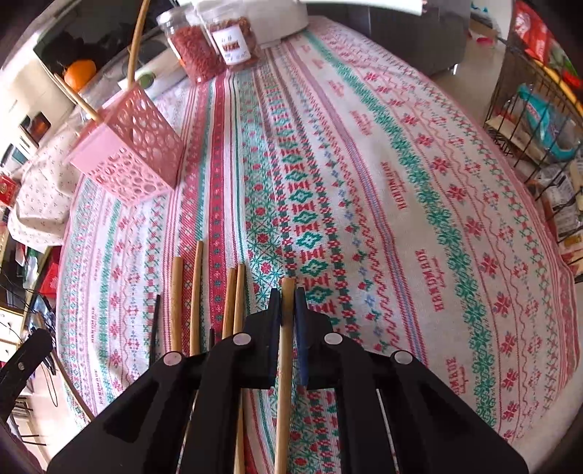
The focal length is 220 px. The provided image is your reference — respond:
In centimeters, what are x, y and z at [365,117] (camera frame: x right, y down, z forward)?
(7.2, -11.3, 17.5)

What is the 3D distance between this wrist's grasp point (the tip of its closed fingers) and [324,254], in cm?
3.7

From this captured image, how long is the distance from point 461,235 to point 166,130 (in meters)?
0.273

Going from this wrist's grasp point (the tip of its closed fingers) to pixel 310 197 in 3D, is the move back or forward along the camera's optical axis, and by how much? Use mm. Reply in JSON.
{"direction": "forward", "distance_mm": 28}

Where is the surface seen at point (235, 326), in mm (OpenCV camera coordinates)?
(-33, 53, 130)

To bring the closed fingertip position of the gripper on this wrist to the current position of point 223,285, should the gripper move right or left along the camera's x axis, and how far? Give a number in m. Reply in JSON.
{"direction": "left", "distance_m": 0.045}

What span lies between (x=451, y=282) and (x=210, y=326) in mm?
159

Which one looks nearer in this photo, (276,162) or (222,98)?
(276,162)

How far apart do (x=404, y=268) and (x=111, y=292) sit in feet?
0.846

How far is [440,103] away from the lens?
162 mm

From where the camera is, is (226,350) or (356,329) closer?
(226,350)

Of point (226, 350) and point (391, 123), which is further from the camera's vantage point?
point (391, 123)

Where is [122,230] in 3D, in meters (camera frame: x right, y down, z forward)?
(-0.181, -0.012, 0.198)

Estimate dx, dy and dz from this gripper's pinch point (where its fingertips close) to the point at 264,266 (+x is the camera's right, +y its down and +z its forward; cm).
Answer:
(-1.6, -2.0, 1.5)

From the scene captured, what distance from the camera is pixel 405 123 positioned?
0.163m

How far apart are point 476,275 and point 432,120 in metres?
0.148

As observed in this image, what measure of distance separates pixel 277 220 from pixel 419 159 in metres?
0.122

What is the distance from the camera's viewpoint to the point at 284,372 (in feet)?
0.364

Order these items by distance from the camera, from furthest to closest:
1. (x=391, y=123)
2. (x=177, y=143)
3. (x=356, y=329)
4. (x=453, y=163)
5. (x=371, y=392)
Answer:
(x=177, y=143) → (x=391, y=123) → (x=453, y=163) → (x=356, y=329) → (x=371, y=392)

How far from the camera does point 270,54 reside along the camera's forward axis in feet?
0.889

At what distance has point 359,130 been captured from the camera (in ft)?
0.559

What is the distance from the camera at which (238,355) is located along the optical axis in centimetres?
7.2

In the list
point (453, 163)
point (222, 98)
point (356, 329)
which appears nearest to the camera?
point (356, 329)

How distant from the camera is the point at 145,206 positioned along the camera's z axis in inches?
7.90

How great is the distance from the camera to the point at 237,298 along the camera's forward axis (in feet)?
0.452

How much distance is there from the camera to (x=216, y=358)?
6.7 centimetres

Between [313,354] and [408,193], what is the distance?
12.5 cm
